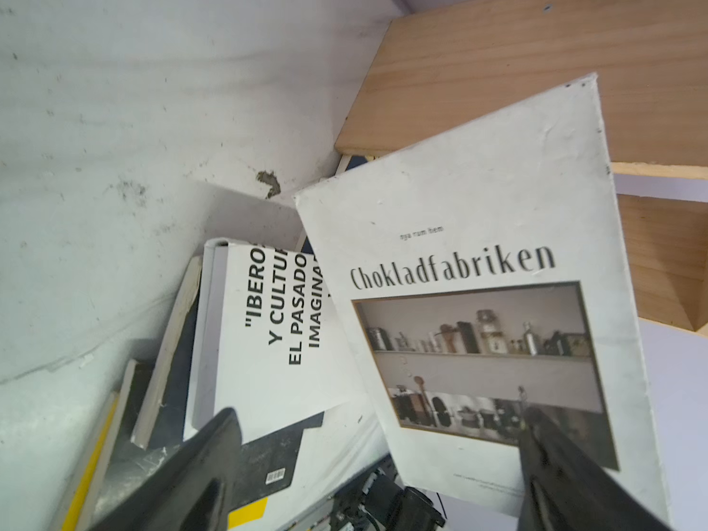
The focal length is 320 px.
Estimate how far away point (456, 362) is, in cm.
19.9
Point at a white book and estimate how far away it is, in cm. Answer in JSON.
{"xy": [466, 239], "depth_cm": 16.7}
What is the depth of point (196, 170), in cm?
28.5
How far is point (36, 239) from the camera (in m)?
0.21
